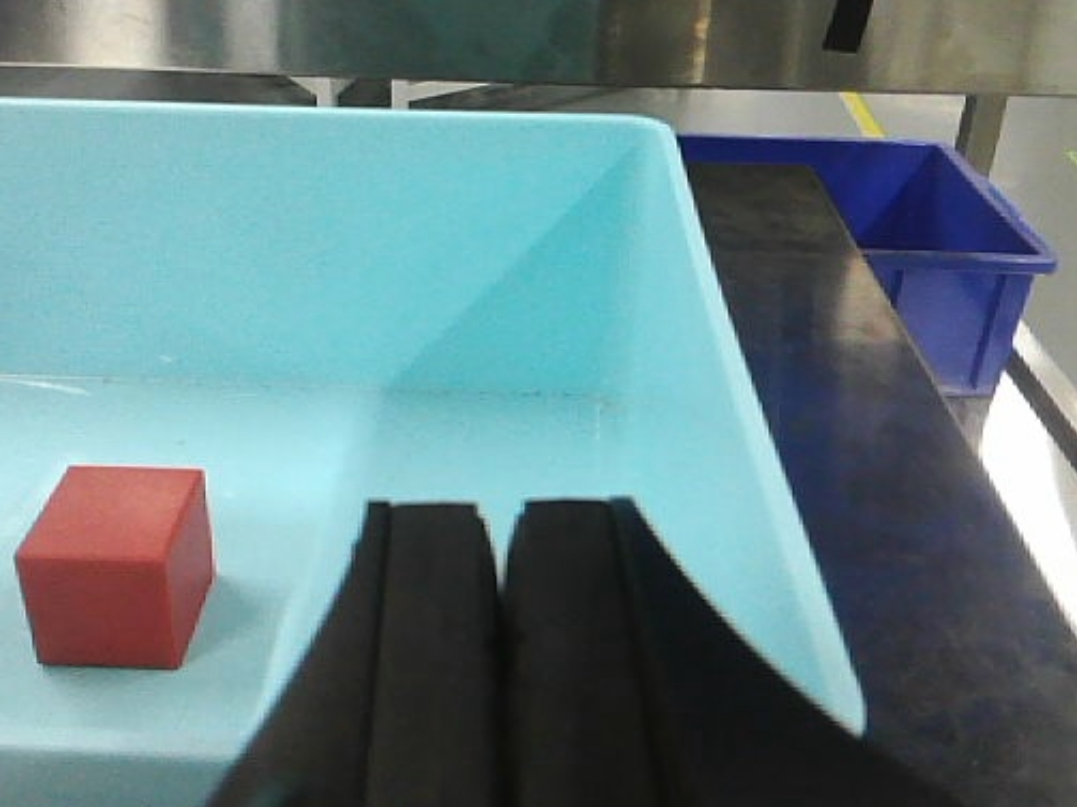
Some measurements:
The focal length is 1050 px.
Prompt: the red cube at (114, 564), width
Response: 5.0 cm

Prompt: Checking: how far is the red cube at (114, 564) from my camera right now?
Response: 23.9 cm

Prompt: Let me check the distance from the red cube at (114, 564) to the light-blue tub at (519, 298).
Response: 16.1 cm

